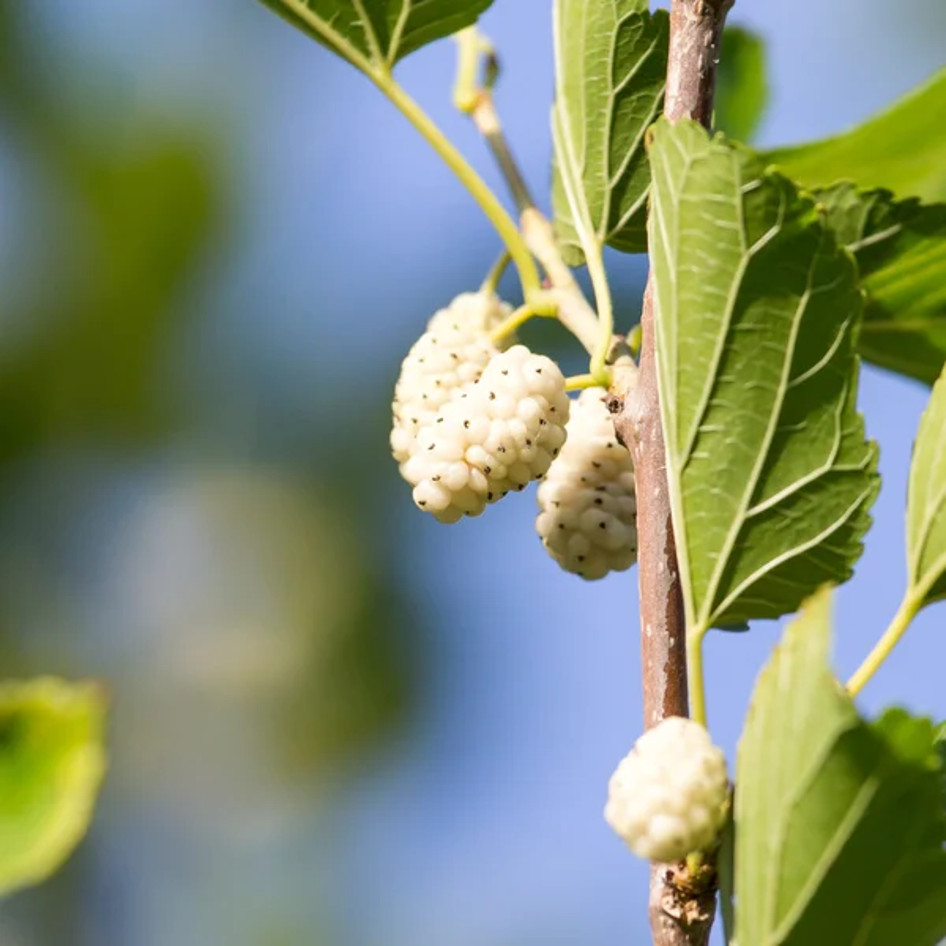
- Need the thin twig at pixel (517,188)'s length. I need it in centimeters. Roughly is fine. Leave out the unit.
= 4
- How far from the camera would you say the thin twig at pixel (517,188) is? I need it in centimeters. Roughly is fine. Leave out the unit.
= 26
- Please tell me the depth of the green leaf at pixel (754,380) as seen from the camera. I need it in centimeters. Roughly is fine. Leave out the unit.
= 20
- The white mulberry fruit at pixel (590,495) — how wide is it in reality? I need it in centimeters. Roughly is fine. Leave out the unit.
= 1
